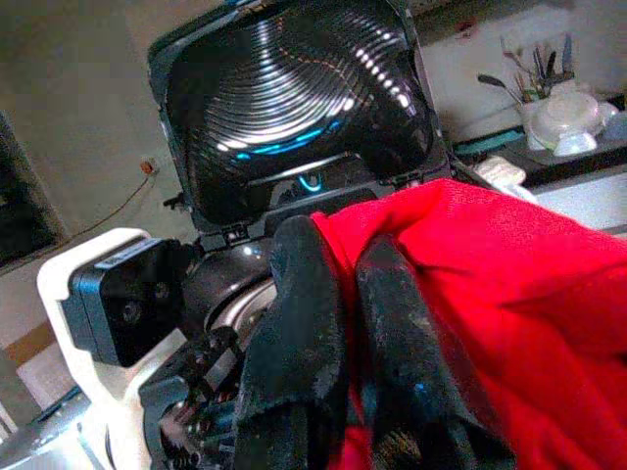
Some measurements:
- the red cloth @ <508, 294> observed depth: 8.7 centimetres.
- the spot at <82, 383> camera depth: 14.8 centimetres.
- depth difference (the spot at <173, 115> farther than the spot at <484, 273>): 54.4 centimetres.
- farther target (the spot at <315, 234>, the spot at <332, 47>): The spot at <332, 47>.
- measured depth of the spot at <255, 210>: 67.6 centimetres.
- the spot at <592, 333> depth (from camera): 8.4 centimetres.
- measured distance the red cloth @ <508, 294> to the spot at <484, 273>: 0.7 centimetres.
